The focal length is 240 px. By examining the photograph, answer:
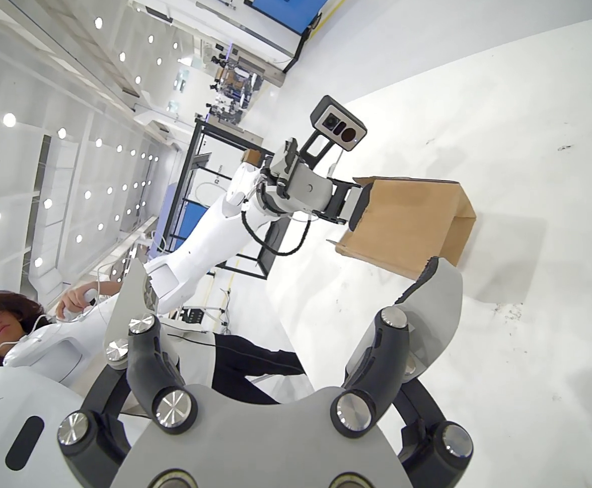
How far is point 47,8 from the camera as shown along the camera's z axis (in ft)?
7.943

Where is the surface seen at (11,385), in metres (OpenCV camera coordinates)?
(-0.393, 0.198, 0.269)

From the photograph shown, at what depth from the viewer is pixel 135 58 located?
400.9cm

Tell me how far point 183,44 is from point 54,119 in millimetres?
2748

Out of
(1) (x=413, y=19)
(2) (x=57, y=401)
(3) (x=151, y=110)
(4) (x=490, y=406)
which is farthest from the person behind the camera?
(3) (x=151, y=110)

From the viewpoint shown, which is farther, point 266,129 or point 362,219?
point 266,129

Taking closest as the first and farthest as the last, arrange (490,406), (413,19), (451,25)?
(490,406) → (451,25) → (413,19)

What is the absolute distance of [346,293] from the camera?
45.2 centimetres

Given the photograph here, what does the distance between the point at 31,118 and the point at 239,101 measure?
10.322 feet

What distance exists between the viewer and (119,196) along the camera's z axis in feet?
16.402

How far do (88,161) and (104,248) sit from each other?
6.148ft

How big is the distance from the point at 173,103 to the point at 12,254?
12.504 ft

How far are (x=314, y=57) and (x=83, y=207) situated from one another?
485.2 centimetres

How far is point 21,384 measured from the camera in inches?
10.98

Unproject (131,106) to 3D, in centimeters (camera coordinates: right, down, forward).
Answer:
(-341.4, -281.7, 454.5)

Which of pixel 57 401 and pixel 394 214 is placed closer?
pixel 394 214

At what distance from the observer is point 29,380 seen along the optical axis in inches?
11.57

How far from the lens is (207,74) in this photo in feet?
14.807

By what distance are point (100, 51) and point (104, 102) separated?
0.946 meters

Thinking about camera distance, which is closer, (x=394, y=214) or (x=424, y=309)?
(x=424, y=309)

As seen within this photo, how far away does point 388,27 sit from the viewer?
5.788 ft

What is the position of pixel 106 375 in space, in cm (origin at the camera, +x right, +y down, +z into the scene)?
(-6.4, 4.5, 7.4)

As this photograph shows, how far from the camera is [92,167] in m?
4.183
